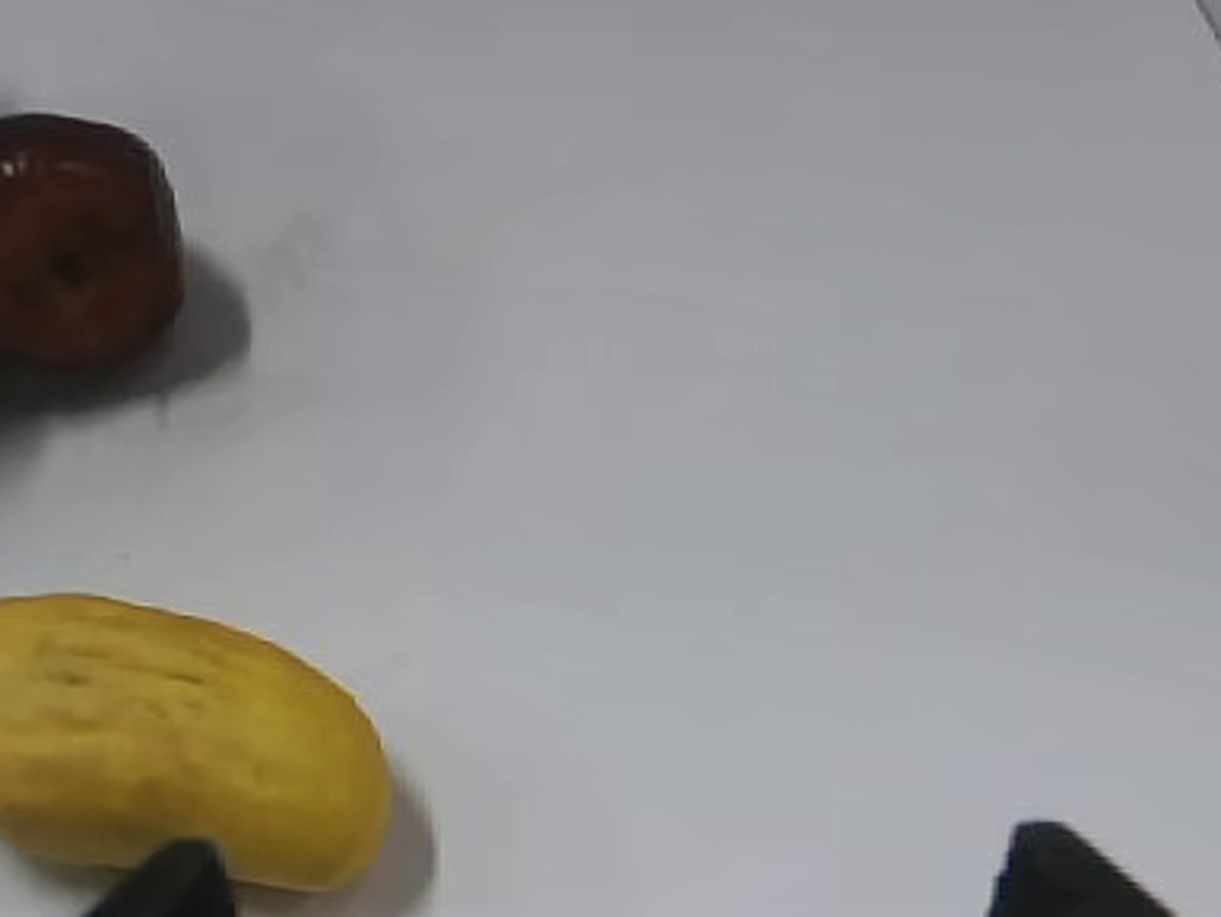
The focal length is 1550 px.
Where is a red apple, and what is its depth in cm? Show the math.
Position in the image: (49, 223)
Edge pixels: (50, 115), (50, 363)
Size in pixels = 363 - 115 = 248 px
Actual size ≈ 6.7 cm
Distance = focal length * actual size / size in pixels = 1550 * 6.7 / 248 = 41.9 cm
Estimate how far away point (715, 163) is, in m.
0.525
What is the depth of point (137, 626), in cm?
34.7
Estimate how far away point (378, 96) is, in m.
0.545
